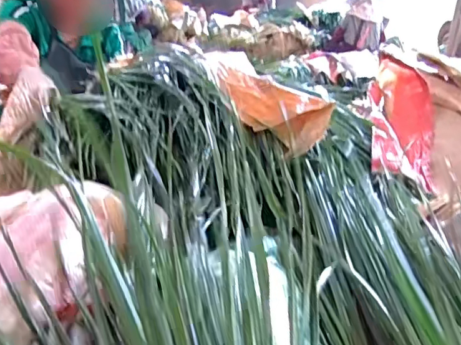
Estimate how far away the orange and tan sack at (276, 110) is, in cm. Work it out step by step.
Edge pixels: (203, 56), (329, 126)
Physical span ~ 24.6 cm
Span in the image = sqrt((329 - 203)**2 + (126 - 56)**2) = 144 px
Focal length ~ 490 px
Depth = focal length * physical span / span in the image = 490 * 24.6 / 144 = 83.7 cm
